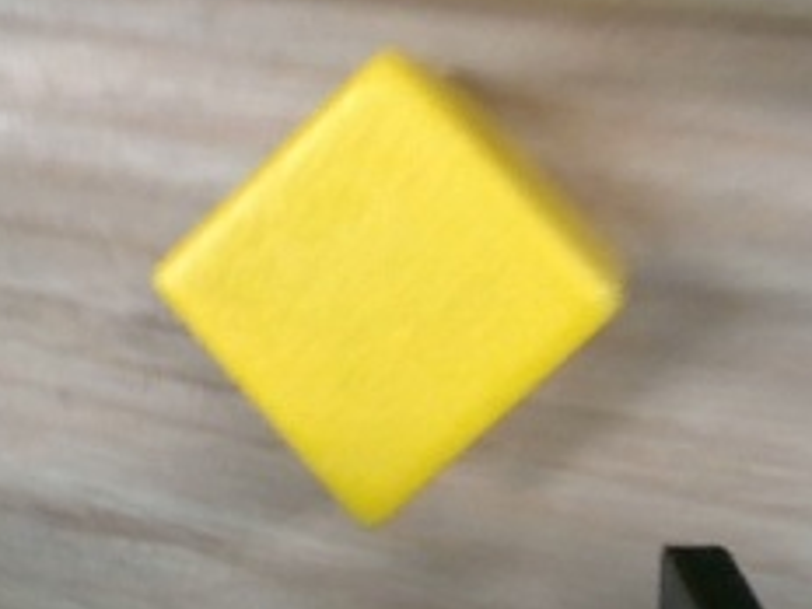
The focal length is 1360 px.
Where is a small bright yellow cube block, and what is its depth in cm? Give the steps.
Position in the image: (397, 278)
Endpoints: (254, 401), (522, 160)
Size in the image = √((522 − 254)² + (401 − 160)²) = 360 px
Real size ≈ 5.1 cm
Depth = focal length × real size ÷ size in the image = 1360 × 5.1 ÷ 360 = 19.3 cm
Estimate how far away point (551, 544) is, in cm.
23.1
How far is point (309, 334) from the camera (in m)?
0.192
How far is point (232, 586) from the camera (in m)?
0.243
